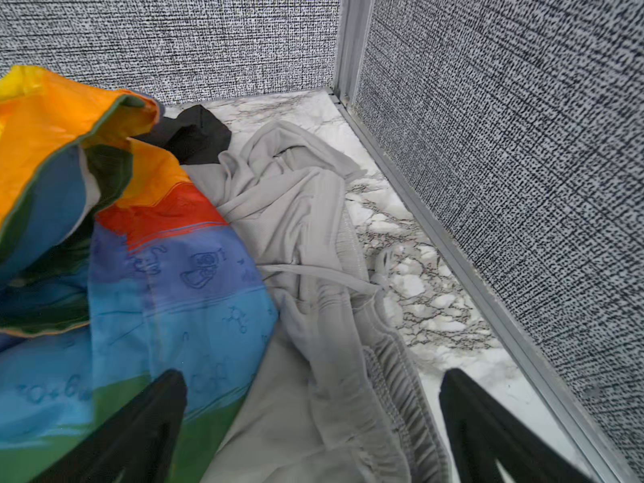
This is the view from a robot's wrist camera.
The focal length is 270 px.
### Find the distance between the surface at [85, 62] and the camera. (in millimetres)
Approximately 346 millimetres.

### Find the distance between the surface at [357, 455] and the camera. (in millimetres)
Approximately 175 millimetres.

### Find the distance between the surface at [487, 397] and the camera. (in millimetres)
Approximately 80 millimetres.

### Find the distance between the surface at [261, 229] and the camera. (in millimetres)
Approximately 241 millimetres.

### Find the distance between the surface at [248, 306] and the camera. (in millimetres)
Approximately 194 millimetres.

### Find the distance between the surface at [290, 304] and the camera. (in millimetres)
Approximately 211 millimetres.

